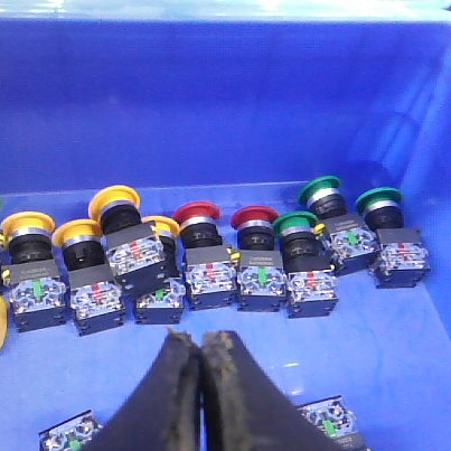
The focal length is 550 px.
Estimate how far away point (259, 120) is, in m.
0.422
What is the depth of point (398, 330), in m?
0.414
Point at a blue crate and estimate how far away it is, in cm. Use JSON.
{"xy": [45, 111], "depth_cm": 38.0}
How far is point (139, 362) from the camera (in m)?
0.381
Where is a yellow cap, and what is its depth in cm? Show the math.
Position in the image: (114, 193)
Edges: (89, 207), (137, 193)
Span in the image = √((137 - 89)² + (207 - 193)²) = 50 px
True span ≈ 3.6 cm
Depth = focal length × true span / span in the image = 550 × 3.6 / 50 = 39.6 cm
